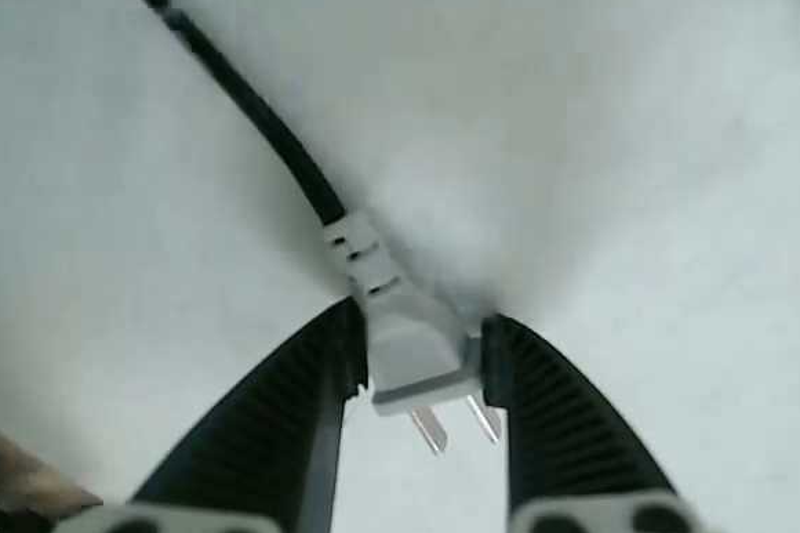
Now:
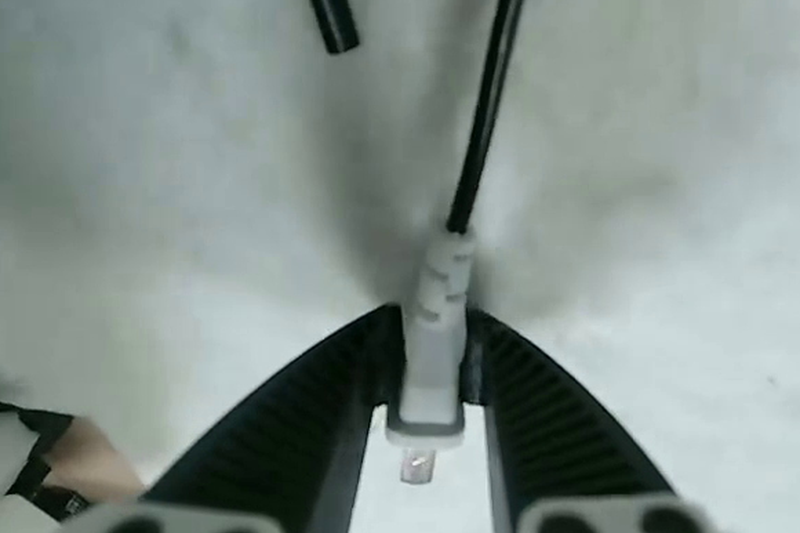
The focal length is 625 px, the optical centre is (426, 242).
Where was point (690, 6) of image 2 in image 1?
out of view
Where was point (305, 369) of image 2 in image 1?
on the gripper
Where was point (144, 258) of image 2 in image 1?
out of view
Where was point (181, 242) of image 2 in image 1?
out of view
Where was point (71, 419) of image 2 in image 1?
out of view
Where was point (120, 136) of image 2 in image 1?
out of view
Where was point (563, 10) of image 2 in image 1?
out of view
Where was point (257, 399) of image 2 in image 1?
on the gripper
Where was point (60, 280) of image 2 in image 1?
out of view
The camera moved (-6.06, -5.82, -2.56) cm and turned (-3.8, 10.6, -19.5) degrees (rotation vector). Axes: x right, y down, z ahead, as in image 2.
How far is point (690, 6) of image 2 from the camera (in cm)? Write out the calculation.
In image 1: out of view, so can't triangulate
Depth ~ 9.4 cm
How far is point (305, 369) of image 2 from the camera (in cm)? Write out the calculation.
In image 1: it moves with the camera, so can't triangulate
Depth ~ 10.9 cm
